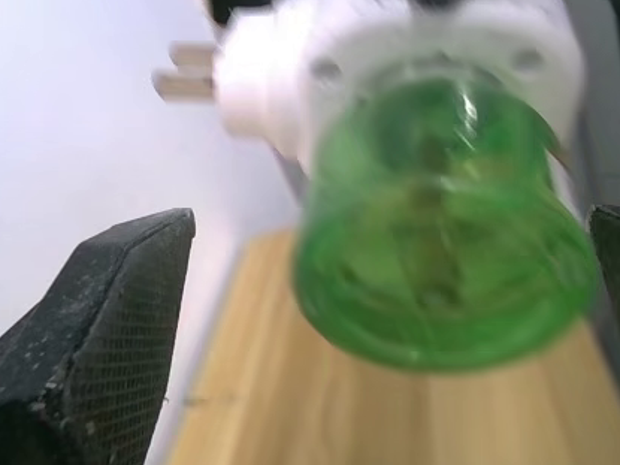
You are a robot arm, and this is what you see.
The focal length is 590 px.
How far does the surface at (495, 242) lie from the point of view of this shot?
0.090 metres.
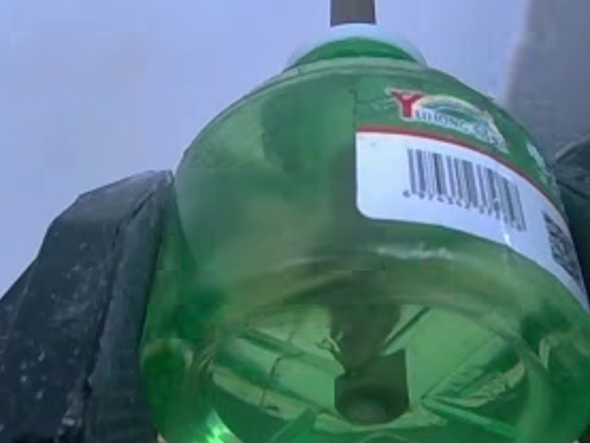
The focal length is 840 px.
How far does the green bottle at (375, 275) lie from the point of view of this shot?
0.069 metres.
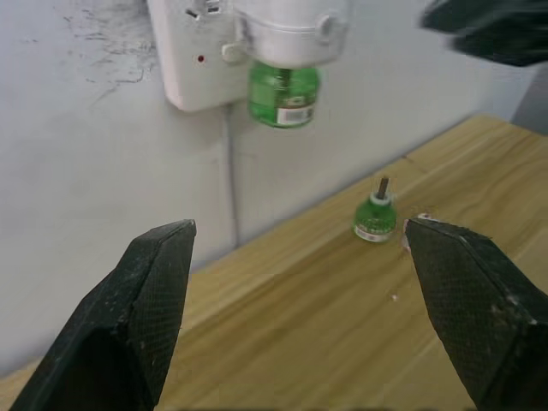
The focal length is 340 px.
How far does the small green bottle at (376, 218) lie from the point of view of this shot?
0.353 metres.
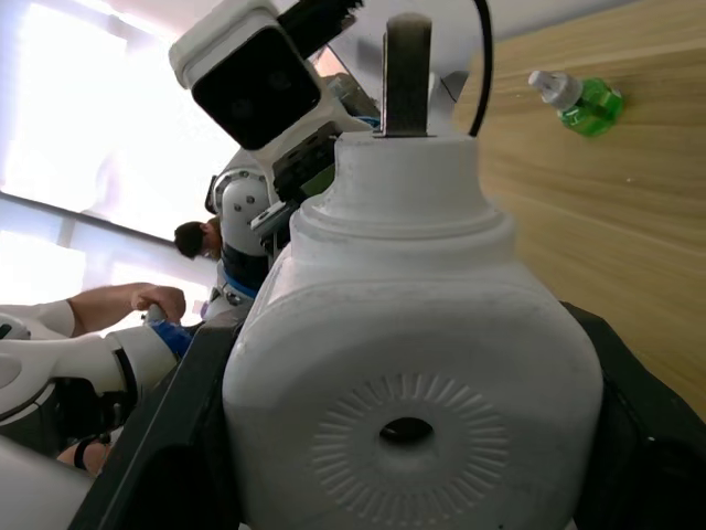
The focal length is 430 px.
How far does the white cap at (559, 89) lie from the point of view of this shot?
0.364 metres.
